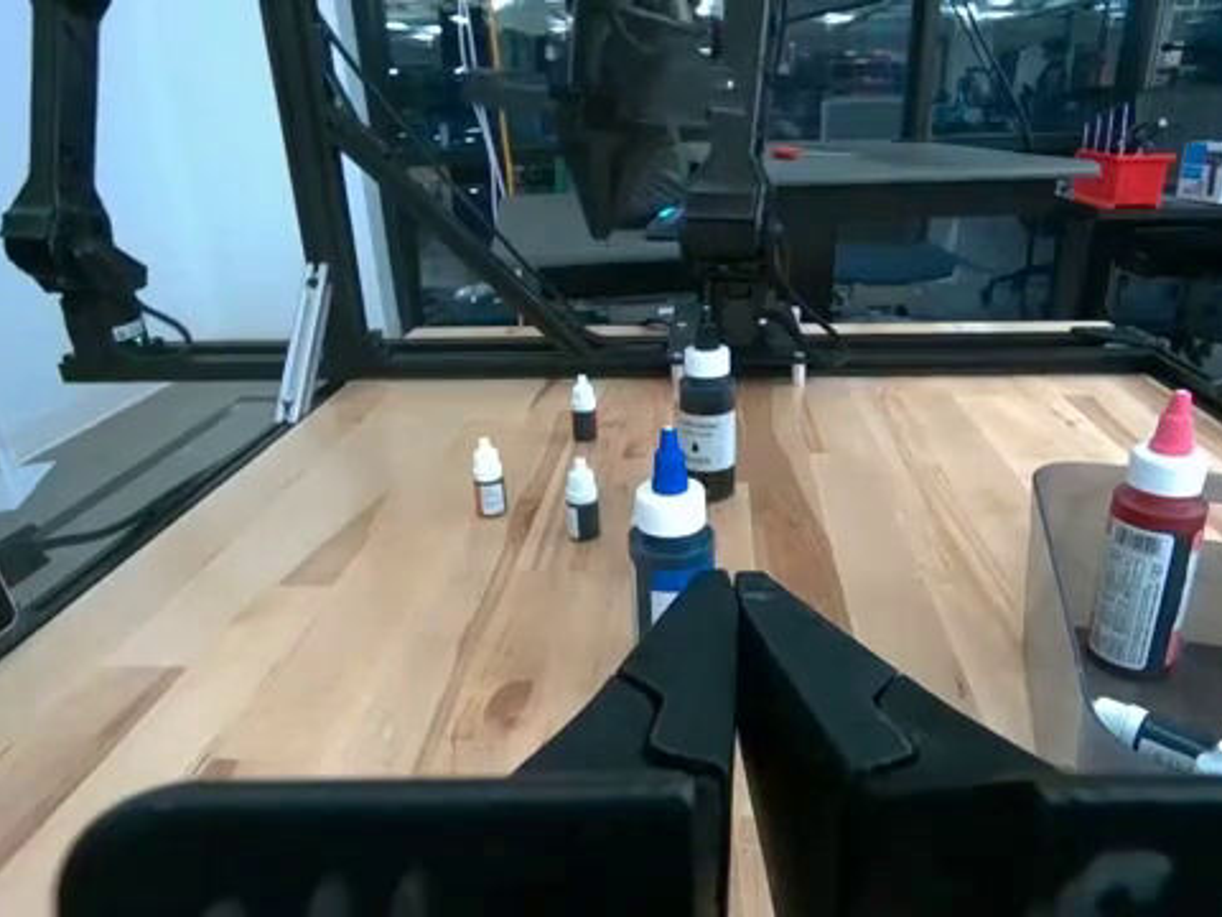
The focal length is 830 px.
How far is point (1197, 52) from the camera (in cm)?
315.3
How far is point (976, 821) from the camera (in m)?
0.041
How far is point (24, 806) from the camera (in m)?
0.306
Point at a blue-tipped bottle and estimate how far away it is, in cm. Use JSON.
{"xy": [673, 536], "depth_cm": 31.4}
